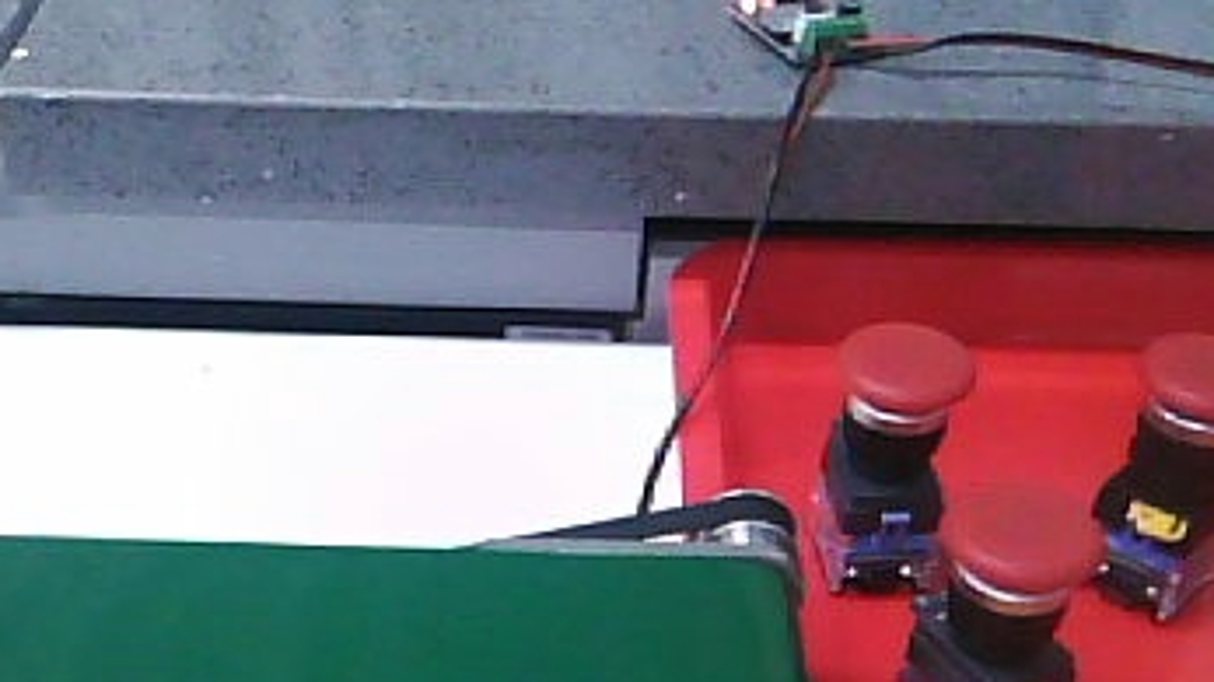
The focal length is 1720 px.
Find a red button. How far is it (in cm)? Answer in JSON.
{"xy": [907, 368], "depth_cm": 47.0}
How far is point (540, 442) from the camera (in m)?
0.574
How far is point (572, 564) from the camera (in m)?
0.421
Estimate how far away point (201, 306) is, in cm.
63.1
